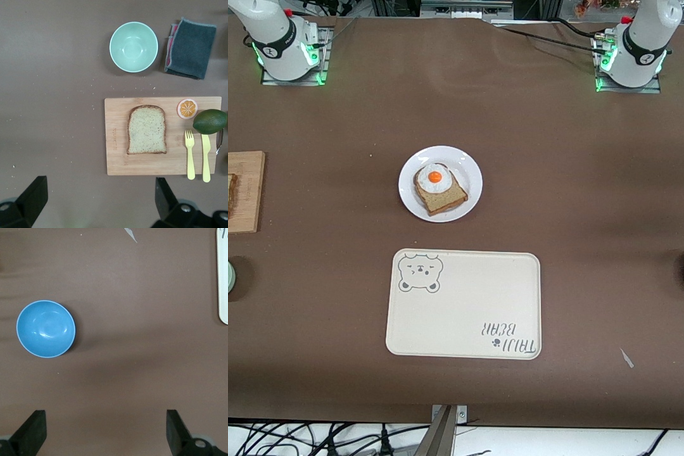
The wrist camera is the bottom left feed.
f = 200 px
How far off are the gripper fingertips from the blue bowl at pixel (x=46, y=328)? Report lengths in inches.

about 15.6 inches

